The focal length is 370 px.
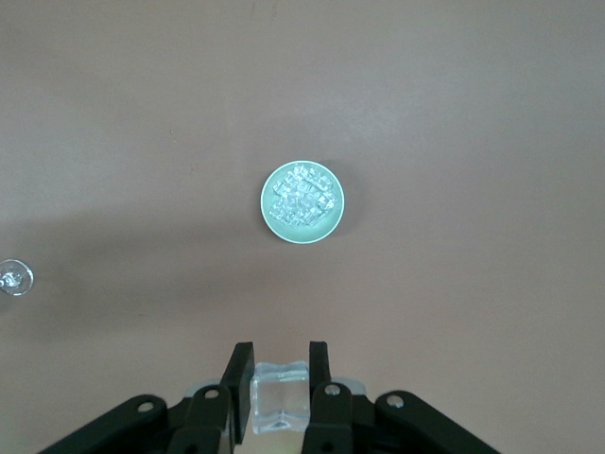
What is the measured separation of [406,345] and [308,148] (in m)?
0.409

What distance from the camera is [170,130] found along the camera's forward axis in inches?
24.53

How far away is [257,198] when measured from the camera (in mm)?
642

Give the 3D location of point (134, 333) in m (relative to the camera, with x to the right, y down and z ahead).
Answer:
(-0.324, 0.200, 0.694)

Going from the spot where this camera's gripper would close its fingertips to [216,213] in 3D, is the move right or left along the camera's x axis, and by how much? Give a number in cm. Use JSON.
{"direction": "left", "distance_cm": 14.6}

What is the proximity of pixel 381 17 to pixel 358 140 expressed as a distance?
0.196 m

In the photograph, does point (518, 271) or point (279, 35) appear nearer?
point (279, 35)

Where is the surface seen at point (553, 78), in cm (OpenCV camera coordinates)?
(40.9, -24.6, 59.6)

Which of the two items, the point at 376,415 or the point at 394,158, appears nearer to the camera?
the point at 376,415

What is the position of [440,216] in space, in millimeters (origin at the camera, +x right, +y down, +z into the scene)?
(239, -22, 641)

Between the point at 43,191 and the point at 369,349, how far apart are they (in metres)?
0.660

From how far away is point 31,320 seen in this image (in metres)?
0.693

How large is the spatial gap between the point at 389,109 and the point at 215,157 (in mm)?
307

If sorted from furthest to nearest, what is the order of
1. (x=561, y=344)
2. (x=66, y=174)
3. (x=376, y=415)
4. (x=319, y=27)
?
(x=561, y=344)
(x=66, y=174)
(x=319, y=27)
(x=376, y=415)

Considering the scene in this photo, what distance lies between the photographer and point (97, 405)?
72.5 centimetres

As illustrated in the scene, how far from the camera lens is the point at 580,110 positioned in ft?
1.981

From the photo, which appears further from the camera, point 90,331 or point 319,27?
point 90,331

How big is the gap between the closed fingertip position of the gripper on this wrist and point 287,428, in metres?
0.028

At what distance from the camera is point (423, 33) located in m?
0.587

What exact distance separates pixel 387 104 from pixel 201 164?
13.01 inches

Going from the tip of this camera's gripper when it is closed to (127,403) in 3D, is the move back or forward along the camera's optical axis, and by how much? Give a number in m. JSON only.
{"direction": "back", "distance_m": 0.056}

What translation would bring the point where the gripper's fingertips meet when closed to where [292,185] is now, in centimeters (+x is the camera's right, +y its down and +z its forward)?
(-0.9, -13.0, 44.4)

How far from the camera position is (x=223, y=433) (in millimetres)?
96

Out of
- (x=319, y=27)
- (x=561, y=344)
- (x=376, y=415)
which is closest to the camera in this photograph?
(x=376, y=415)

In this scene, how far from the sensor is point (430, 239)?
0.649 m

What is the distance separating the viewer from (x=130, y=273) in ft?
2.205

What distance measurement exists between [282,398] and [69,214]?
0.655 meters
